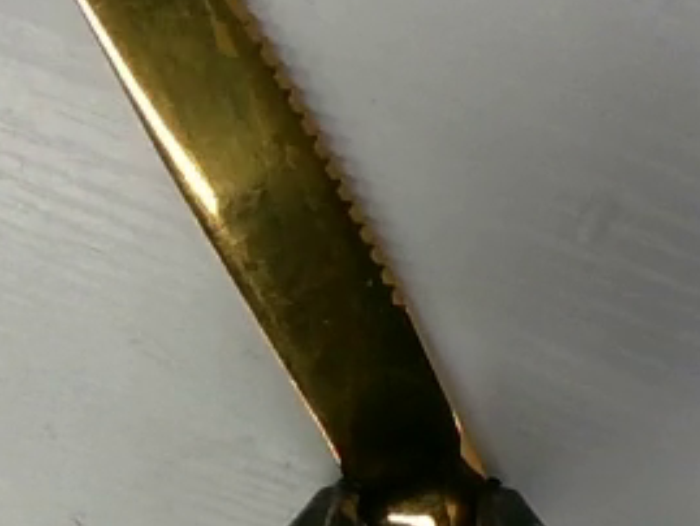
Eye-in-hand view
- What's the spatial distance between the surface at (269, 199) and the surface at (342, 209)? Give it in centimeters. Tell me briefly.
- The estimated distance from the surface at (342, 209) to the surface at (269, 199) is 0.9 cm.
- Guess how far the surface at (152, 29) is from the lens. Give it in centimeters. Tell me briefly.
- The range from the camera to the surface at (152, 29) is 12.0 cm.
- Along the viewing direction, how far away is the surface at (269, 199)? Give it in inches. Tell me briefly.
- Seen from the camera, the surface at (269, 199) lies at a depth of 5.0 in.
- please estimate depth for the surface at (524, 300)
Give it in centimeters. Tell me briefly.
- The surface at (524, 300) has a depth from the camera of 13.2 cm.
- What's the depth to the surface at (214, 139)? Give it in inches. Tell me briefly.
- The surface at (214, 139) sits 4.9 in from the camera.
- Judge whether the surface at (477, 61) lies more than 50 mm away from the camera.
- yes
